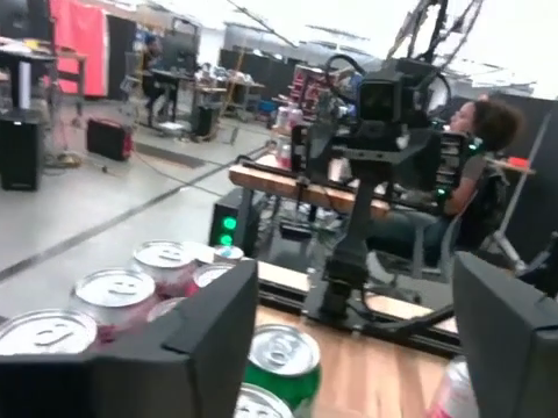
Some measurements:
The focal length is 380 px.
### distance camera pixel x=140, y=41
Roughly 5.421 metres.

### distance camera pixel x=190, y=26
Roughly 5.382 metres.

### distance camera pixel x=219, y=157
Roughly 5.351 metres.

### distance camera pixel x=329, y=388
Roughly 0.602 metres.

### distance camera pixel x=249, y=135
Roughly 5.932 metres.

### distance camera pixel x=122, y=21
Roughly 5.388 metres.

